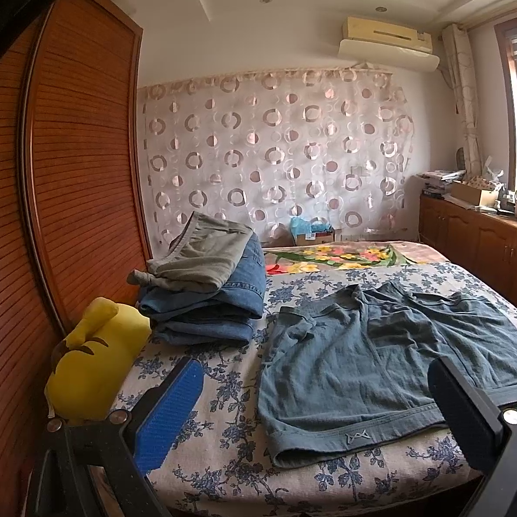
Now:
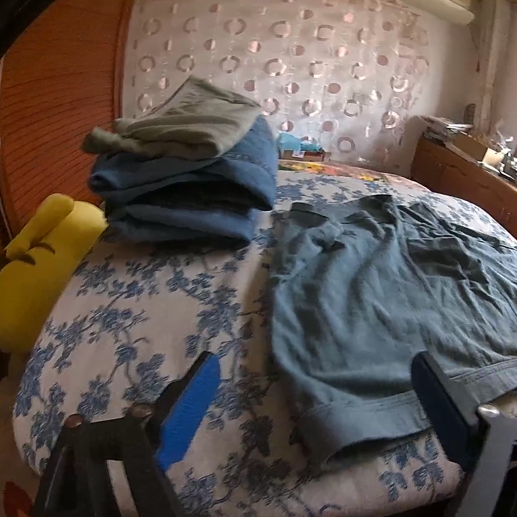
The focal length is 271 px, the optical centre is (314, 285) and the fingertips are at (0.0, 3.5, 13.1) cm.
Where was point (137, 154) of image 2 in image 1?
[167, 289]
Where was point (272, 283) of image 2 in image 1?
[262, 367]
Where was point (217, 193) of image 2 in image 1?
[225, 310]
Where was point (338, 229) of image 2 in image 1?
[310, 324]
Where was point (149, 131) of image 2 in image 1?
[173, 273]
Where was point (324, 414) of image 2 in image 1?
[277, 436]
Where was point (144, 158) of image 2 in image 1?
[172, 291]
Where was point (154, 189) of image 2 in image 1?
[182, 313]
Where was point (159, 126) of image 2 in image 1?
[178, 269]
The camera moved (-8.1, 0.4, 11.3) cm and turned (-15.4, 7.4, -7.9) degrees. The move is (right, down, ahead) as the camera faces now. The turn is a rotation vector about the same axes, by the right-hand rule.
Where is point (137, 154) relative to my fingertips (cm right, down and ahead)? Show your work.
Match in image 1: (167, 289)
Lens distortion: too large to triangulate
Depth by eye: about 17.4 cm
Right of the camera: about -15.1 cm
Down from the camera: about -11.2 cm
From the fingertips = (right, down, depth) - fingertips = (-15.1, -11.2, 17.4) - (0.0, 3.5, 13.1) = (-15.1, -14.7, 4.3) cm
Is that point where the fingertips would close? no
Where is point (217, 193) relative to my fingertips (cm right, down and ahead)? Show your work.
Match in image 1: (225, 310)
Lens distortion: too large to triangulate
Depth by eye: about 22.3 cm
Right of the camera: about -8.8 cm
Down from the camera: about -8.3 cm
From the fingertips = (right, down, depth) - fingertips = (-8.8, -8.3, 22.3) - (0.0, 3.5, 13.1) = (-8.8, -11.8, 9.2) cm
Is that point where the fingertips would close? no
